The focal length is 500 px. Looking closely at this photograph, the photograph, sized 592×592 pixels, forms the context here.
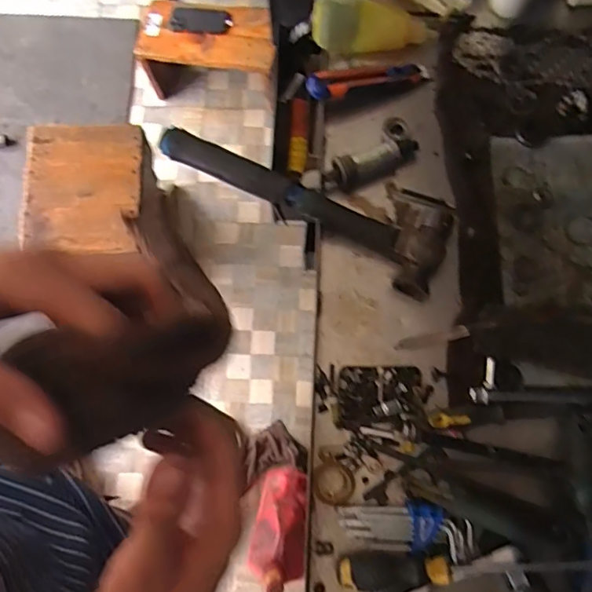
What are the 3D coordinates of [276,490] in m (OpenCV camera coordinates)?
(-0.045, 0.451, 1.172)

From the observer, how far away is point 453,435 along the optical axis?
1.705 ft

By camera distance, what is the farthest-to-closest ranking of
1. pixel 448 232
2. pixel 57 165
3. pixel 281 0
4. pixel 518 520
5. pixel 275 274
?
pixel 275 274, pixel 57 165, pixel 281 0, pixel 448 232, pixel 518 520

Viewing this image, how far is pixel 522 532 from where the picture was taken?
18.47 inches

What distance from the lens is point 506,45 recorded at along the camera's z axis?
642mm

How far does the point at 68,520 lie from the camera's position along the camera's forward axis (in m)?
0.447

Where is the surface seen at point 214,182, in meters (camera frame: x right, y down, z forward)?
(-0.264, -0.369, 1.642)

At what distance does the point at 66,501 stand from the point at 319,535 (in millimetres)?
245

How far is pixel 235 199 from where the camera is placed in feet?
5.281

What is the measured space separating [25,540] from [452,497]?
37.9 cm

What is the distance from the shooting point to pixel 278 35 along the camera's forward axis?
0.895m

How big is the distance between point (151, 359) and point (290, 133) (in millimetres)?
724

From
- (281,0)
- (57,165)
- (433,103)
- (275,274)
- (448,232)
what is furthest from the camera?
(275,274)

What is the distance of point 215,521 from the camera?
26.0cm

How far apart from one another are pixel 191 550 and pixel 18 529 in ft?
0.794

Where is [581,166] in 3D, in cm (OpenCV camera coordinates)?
(33.7, -15.3, 59.6)

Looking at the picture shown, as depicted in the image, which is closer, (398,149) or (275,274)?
(398,149)

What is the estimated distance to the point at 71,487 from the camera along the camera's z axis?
485mm

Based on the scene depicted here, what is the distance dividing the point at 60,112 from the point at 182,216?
635mm

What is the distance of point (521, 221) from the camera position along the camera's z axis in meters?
0.578

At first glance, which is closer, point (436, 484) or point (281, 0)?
point (436, 484)

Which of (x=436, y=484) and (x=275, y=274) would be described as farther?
(x=275, y=274)

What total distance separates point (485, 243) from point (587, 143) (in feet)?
0.598
